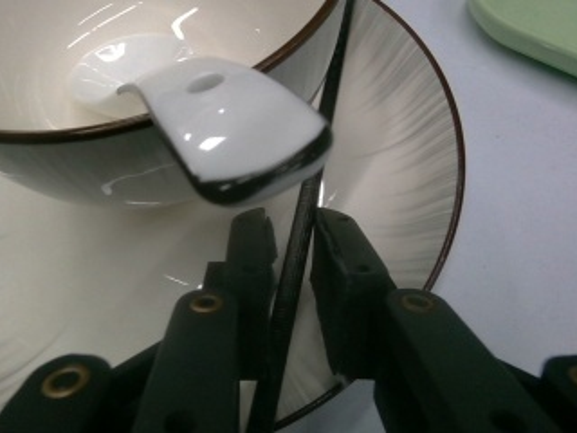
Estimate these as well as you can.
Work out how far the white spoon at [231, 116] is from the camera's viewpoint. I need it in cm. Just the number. 4.9
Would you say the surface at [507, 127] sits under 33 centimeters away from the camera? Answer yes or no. yes
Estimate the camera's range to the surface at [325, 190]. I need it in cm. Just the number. 13.8
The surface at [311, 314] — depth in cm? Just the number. 10.7
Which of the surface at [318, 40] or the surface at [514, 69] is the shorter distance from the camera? surface at [318, 40]
